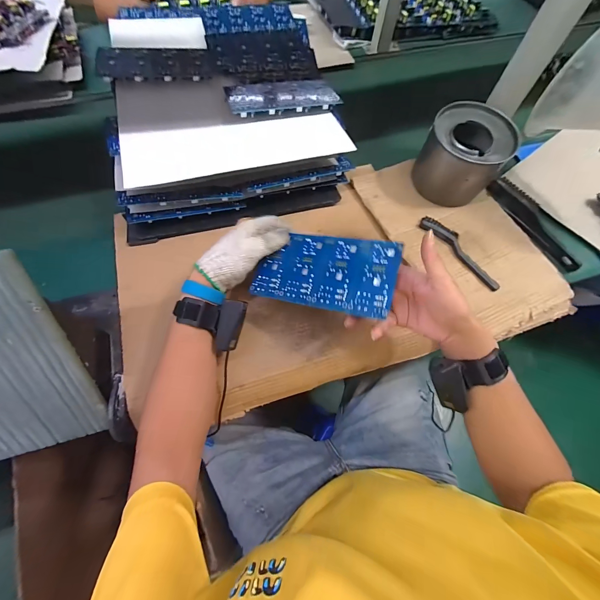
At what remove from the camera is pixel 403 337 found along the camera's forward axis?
0.462 metres

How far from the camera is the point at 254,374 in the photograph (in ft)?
1.422

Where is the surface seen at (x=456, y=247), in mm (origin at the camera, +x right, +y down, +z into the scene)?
(276, -92, 513)

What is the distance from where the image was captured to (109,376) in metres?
0.416

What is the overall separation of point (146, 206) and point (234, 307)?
0.829 feet

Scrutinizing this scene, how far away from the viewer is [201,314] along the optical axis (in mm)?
383

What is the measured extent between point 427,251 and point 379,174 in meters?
0.327

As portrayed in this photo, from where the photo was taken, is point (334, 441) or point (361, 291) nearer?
point (361, 291)

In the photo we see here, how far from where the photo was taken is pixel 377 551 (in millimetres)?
263

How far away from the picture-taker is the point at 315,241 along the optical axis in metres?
0.409

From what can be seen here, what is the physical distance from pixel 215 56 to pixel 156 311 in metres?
0.501

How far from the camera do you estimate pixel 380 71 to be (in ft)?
2.418

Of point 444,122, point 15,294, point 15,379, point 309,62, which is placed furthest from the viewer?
point 309,62

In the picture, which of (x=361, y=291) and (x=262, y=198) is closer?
(x=361, y=291)

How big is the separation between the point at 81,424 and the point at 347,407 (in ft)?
1.517

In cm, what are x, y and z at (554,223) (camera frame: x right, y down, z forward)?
(47.3, -14.2, 54.0)

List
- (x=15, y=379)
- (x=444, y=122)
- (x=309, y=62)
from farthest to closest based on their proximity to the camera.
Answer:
(x=309, y=62), (x=444, y=122), (x=15, y=379)

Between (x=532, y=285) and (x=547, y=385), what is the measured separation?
1.257m

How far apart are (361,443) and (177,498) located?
0.343 m

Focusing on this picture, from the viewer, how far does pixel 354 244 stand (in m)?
0.386

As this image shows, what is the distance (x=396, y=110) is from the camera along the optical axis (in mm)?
679

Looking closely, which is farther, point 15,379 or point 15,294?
point 15,379

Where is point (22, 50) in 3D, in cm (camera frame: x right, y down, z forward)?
(-58.7, -52.7, 61.4)
